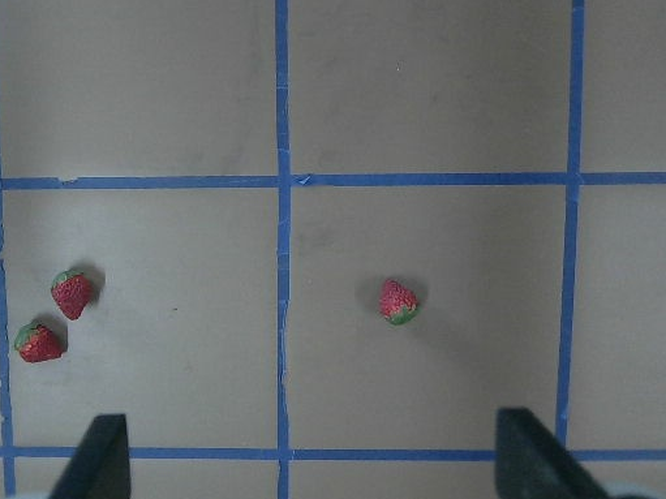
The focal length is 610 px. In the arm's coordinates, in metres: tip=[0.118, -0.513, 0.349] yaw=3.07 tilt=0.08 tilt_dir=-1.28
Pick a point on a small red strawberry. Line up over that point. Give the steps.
Small red strawberry: at (71, 287)
Going straight down, the gripper lands at: (293, 263)
Error right in the image ~ -0.181 m
Error up in the image ~ -0.012 m
Image right, in the arm's axes = (cos(yaw), sin(yaw)) = (cos(3.07), sin(3.07)) = (-0.997, 0.072)
Image up, in the arm's axes = (-sin(yaw), cos(yaw)) = (-0.072, -0.997)
Move = error right * image right + error up * image up = -0.181 * (-0.997, 0.072) + (-0.012) * (-0.072, -0.997) = (0.181, -0.001) m
New position = tip + move = (0.118, -0.513) + (0.181, -0.001) = (0.299, -0.514) m
Distance to move = sqrt(0.181**2 + (-0.001)**2) = 0.181 m
Lined up to begin with (within 0.02 m)? 0.181 >= 0.02, so no
